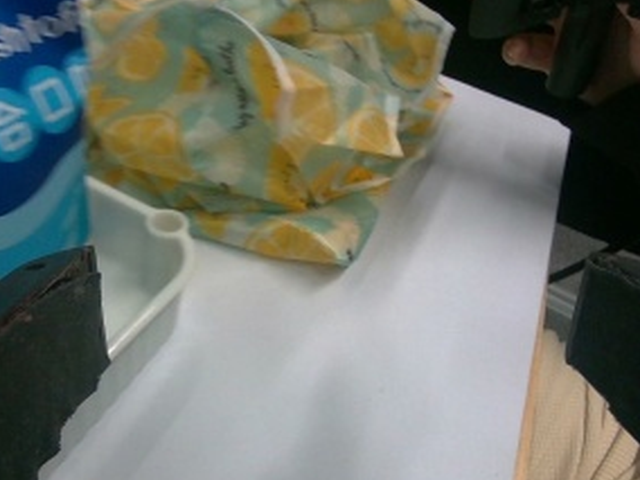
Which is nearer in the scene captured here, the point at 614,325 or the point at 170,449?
the point at 614,325

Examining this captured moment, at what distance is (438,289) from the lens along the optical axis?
0.26 metres

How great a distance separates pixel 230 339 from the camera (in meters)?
0.20

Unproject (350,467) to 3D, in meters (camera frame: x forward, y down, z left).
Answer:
(0.176, 0.083, -0.011)

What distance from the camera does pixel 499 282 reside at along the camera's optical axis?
0.899 feet

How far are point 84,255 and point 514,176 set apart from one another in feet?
1.14

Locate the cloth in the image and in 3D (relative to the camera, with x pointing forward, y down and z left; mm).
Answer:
[264, 107], at (192, -52, 22)

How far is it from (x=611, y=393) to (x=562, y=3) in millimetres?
183

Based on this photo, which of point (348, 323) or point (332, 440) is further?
point (348, 323)

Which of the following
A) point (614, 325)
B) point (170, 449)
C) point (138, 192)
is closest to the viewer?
point (614, 325)

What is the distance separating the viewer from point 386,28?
1.222 ft

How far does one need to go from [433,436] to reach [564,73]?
221 millimetres

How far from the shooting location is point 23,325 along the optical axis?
6.4cm

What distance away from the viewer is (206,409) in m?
0.18

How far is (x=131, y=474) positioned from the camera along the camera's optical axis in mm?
154

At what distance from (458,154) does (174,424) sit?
28.8cm

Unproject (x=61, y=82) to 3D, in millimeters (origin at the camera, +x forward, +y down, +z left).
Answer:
(125, -41, 68)

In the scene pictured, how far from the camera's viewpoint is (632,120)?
298 millimetres
